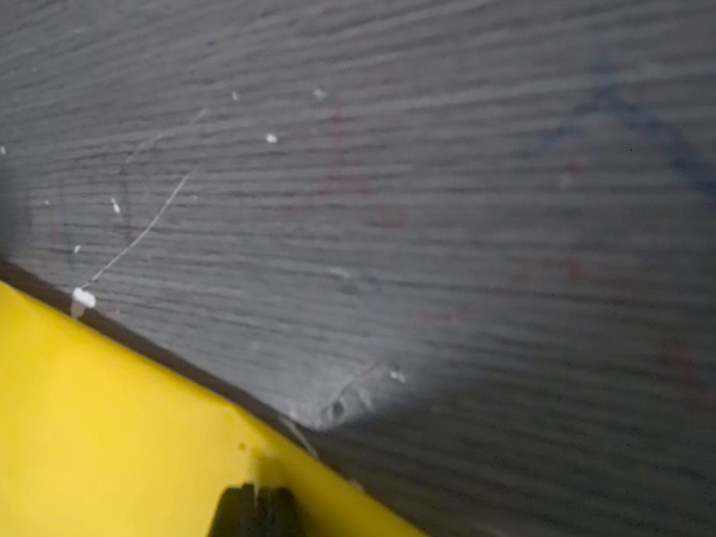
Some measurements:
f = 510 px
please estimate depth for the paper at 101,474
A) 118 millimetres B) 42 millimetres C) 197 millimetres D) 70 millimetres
A)
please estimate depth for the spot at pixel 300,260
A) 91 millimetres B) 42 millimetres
A)
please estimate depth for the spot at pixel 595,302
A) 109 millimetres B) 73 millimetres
B)
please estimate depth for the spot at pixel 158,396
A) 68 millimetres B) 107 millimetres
B)
